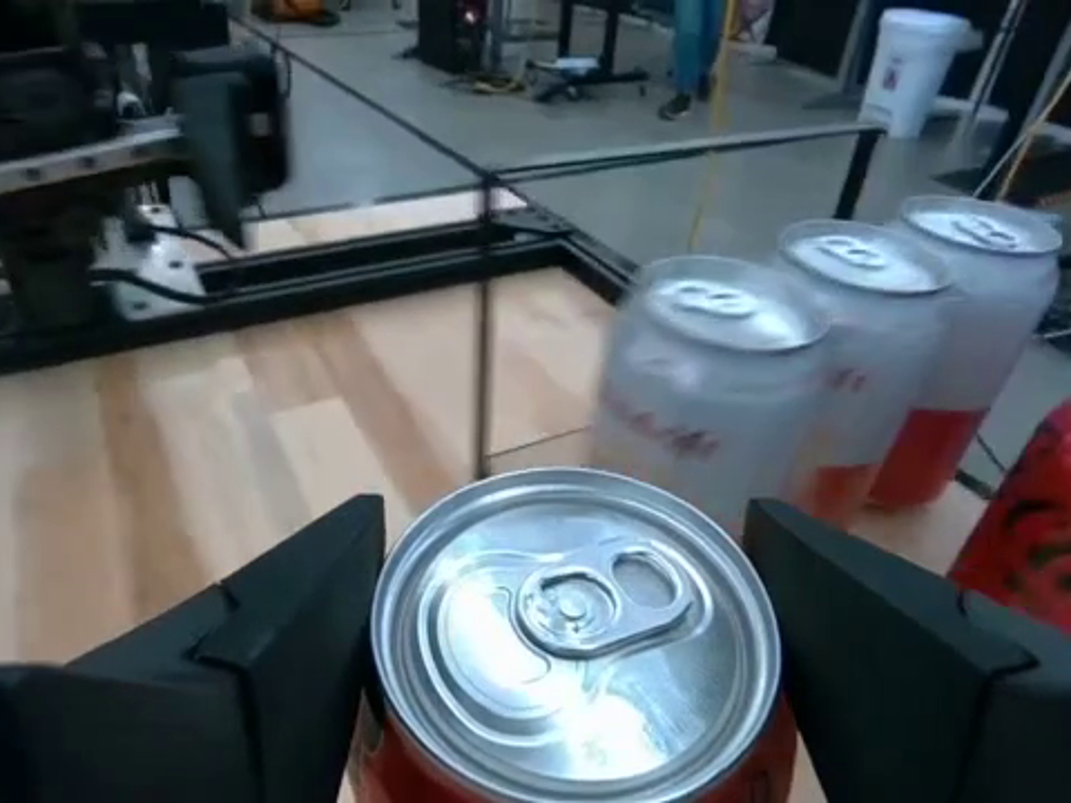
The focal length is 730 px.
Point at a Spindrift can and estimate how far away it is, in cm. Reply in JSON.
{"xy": [875, 277], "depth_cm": 23.4}
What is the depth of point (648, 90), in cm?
441.3
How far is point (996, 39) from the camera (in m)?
3.186
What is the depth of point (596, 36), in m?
4.534
